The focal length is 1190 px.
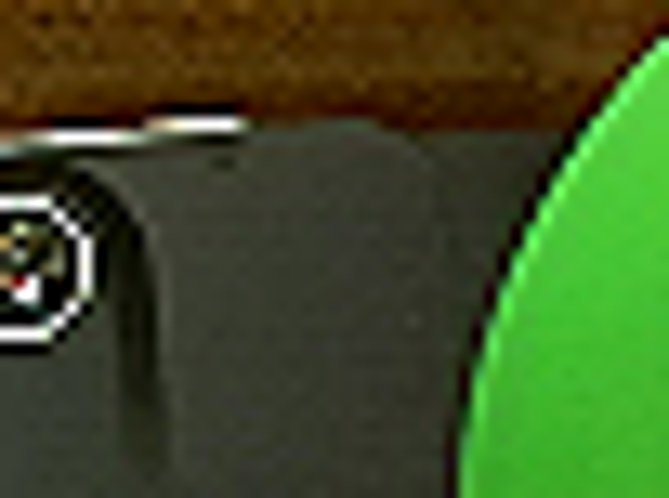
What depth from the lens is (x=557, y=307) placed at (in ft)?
0.414

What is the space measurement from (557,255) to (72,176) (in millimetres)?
361

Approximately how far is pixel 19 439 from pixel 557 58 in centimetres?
42.2

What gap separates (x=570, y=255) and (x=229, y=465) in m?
0.334

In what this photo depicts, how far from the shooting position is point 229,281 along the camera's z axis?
0.467 meters

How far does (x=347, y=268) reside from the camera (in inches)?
18.96

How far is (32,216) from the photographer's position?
1.499 ft

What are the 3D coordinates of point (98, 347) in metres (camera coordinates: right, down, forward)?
(-0.089, 0.037, 0.447)

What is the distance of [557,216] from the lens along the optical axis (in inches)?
5.25

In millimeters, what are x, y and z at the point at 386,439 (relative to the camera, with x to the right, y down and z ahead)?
(20, 74, 460)

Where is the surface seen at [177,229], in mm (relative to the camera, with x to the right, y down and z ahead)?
(-62, -7, 470)

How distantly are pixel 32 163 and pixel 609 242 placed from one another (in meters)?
0.377

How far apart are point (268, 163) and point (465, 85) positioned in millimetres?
214

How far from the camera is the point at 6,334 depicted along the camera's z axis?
1.446ft

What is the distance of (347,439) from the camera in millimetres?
457

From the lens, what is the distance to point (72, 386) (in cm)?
44.1

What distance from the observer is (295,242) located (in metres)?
0.480
